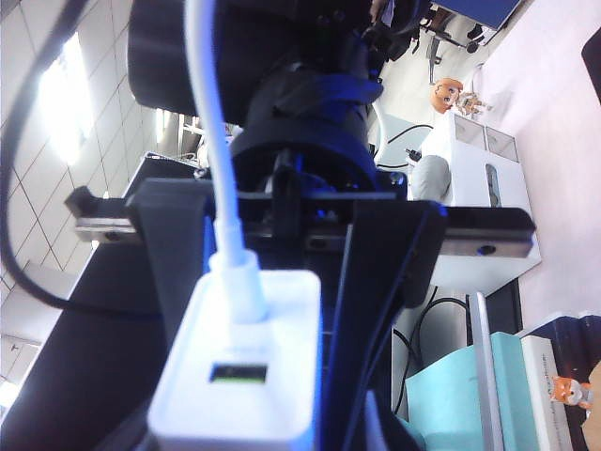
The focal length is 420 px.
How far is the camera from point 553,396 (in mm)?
344

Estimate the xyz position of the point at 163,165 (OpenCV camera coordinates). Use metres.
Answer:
(-0.165, -0.069, 0.487)

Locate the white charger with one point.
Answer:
(246, 367)

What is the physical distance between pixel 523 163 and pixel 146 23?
0.592m

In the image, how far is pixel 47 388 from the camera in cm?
33.8

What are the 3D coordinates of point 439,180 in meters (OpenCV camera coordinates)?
(0.175, -0.061, 0.571)

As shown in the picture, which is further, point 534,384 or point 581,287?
point 581,287

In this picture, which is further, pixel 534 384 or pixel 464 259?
pixel 464 259

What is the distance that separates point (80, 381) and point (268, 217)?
0.283 m

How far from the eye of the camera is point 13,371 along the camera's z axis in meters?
3.338

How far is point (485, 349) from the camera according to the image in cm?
43.0

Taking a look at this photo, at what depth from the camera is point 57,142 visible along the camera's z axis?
350.5cm

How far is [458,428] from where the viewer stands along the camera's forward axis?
438 mm

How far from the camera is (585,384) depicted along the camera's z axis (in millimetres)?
338

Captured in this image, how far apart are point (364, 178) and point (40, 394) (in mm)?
323

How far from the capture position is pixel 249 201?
159 mm

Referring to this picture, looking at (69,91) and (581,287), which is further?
(69,91)

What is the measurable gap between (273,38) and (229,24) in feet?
0.070
